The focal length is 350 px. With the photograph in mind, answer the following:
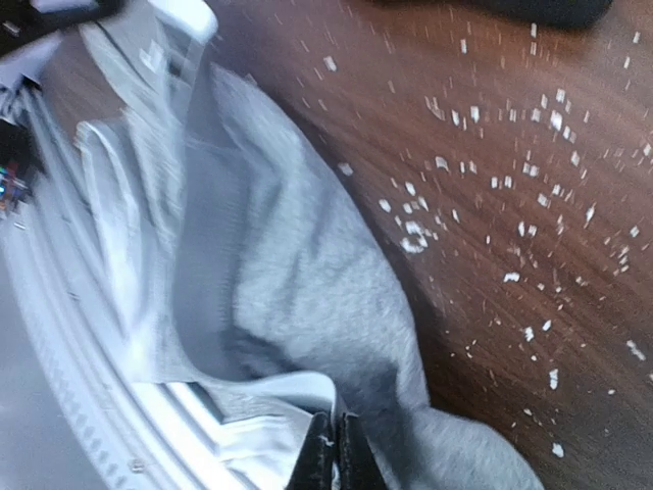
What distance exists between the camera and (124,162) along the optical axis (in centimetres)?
19.2

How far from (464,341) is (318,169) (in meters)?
0.097

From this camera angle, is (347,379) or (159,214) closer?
(347,379)

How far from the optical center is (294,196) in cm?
15.2

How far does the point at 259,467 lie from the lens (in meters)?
0.144

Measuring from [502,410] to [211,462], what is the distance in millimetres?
148

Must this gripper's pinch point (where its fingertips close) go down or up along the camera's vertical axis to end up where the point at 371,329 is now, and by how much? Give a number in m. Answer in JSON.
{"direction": "up", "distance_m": 0.021}

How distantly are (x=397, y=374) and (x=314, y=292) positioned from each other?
47 millimetres

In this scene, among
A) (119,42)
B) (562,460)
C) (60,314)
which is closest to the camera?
(562,460)

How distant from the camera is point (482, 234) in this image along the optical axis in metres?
0.134

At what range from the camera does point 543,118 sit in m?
0.132

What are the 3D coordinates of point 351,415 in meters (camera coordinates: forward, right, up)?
(0.086, 0.005, -0.047)

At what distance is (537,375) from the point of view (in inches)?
4.55

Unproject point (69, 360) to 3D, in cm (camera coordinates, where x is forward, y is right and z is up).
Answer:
(20.1, -19.8, -9.0)

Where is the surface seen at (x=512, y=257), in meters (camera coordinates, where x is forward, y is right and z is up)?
(0.128, 0.074, -0.006)

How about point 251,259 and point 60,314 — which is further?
point 60,314

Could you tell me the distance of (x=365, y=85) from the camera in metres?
0.164

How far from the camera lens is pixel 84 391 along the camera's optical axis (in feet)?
0.624

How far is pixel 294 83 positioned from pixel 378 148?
0.066 metres

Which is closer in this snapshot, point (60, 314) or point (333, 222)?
point (333, 222)

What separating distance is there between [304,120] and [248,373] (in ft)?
0.412

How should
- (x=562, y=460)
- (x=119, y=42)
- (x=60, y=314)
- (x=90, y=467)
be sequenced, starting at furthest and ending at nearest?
(x=60, y=314), (x=90, y=467), (x=119, y=42), (x=562, y=460)

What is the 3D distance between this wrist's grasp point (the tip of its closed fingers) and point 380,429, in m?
0.038

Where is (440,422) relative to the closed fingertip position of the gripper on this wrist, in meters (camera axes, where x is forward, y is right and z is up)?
(0.027, 0.041, -0.015)

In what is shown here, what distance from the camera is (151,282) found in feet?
0.585

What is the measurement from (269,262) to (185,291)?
43 mm

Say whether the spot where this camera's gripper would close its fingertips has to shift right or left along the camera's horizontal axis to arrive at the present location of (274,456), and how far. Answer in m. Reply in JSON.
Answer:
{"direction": "left", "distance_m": 0.028}
